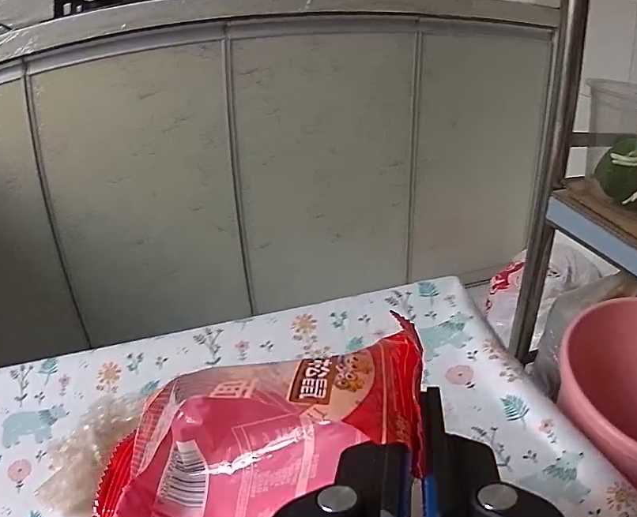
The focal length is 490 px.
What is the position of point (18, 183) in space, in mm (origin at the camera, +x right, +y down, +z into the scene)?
(-602, -151, 827)

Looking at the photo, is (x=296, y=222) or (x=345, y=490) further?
(x=296, y=222)

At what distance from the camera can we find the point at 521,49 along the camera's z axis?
1.005 metres

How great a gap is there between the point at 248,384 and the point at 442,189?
1036 millimetres

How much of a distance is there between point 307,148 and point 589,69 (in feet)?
2.181

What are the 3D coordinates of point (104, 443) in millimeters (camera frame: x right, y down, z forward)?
(-142, 114, 277)

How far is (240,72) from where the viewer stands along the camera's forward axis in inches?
34.55

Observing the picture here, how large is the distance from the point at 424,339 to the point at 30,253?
857 mm

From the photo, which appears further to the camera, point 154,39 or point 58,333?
point 58,333

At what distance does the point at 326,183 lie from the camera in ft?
3.397

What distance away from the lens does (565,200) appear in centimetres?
58.4

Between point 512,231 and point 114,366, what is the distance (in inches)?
44.50

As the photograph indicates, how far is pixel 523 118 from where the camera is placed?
1.090 metres

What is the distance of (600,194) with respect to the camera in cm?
54.8

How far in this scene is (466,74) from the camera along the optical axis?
1.004m

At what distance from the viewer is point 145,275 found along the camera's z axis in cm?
100.2

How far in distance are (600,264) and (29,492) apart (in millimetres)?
1168

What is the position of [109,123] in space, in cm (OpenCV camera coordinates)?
(-40.5, -25.3, 84.3)

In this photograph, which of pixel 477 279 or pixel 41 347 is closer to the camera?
pixel 41 347

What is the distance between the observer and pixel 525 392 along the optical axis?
325 mm

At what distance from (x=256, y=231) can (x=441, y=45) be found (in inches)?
22.14

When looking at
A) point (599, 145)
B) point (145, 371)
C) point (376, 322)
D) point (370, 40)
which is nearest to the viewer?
point (145, 371)

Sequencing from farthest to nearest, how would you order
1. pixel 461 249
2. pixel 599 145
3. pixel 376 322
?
pixel 461 249 → pixel 599 145 → pixel 376 322
